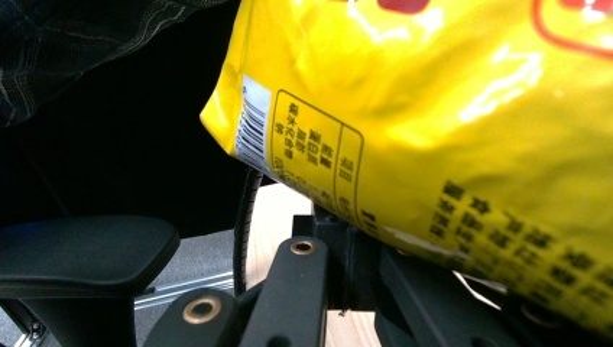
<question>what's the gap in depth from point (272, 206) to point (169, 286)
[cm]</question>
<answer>The gap is 81.0 cm.</answer>
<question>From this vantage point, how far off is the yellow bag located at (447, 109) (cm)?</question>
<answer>The yellow bag located at (447, 109) sits about 5.1 cm away.</answer>
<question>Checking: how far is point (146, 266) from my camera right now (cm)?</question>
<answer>I'd estimate 26.3 cm.</answer>
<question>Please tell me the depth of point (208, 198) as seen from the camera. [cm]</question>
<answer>Looks like 108.1 cm.</answer>
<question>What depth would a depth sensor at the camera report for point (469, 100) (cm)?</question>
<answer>About 4.9 cm.</answer>
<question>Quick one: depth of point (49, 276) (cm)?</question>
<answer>The camera is 25.1 cm from point (49, 276).</answer>
